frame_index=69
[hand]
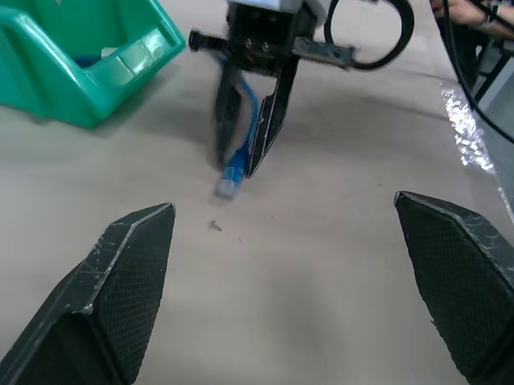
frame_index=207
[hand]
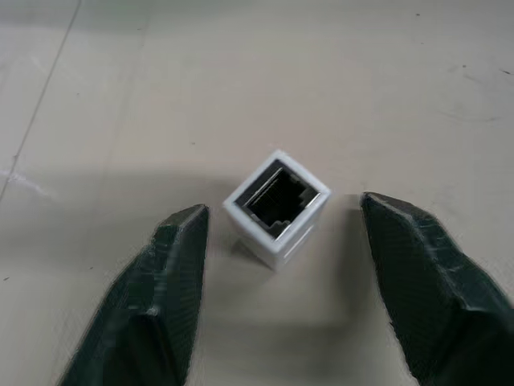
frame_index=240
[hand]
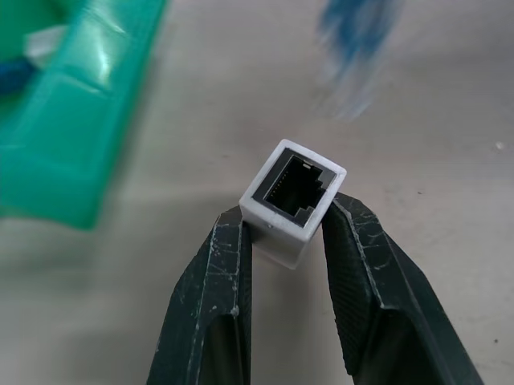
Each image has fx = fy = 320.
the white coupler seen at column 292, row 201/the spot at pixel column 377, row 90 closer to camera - The white coupler seen at column 292, row 201
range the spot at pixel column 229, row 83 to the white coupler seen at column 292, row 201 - 7.7 cm
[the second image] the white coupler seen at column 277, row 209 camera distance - 9.2 cm
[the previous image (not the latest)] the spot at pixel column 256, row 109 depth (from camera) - 12.3 cm
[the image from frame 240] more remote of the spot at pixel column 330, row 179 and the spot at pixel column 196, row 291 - The spot at pixel column 330, row 179
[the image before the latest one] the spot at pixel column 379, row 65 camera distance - 12.5 cm
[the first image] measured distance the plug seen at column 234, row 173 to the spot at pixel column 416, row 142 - 14.4 cm
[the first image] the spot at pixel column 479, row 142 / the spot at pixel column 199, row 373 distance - 26.0 cm
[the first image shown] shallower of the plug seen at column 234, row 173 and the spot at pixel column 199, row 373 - The spot at pixel column 199, row 373
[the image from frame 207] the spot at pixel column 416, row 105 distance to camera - 12.0 cm
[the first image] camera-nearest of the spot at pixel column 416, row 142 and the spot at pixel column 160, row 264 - The spot at pixel column 160, row 264
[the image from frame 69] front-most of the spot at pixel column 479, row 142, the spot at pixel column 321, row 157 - The spot at pixel column 321, row 157
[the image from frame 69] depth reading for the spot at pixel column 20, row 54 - 19.0 cm
